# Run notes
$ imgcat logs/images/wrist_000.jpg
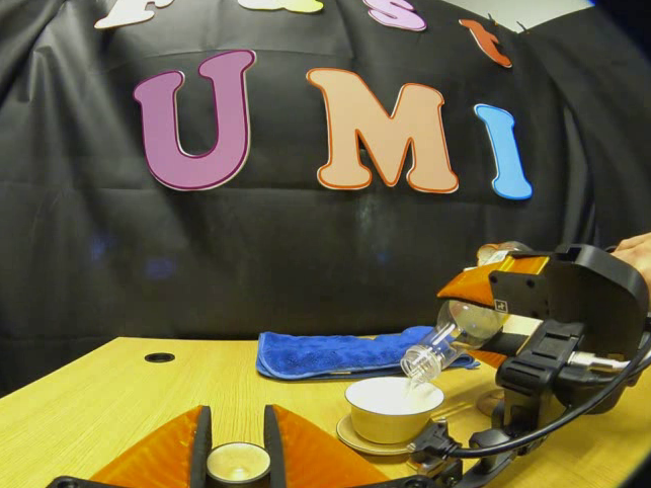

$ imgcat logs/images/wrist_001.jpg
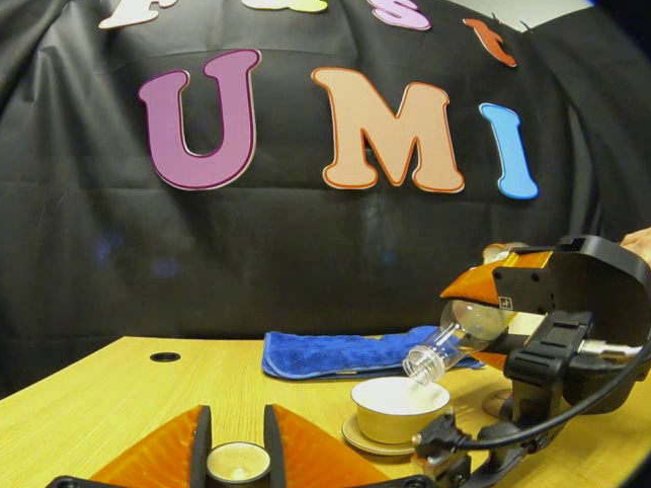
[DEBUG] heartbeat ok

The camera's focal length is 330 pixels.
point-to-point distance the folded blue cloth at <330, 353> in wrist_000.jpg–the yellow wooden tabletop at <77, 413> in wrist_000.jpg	13 in
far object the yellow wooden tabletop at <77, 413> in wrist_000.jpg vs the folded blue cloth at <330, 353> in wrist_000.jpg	the folded blue cloth
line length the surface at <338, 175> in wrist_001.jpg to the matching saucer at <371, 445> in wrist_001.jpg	20 in
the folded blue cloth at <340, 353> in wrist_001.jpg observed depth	17 in
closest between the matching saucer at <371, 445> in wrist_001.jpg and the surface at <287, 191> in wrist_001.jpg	the matching saucer at <371, 445> in wrist_001.jpg
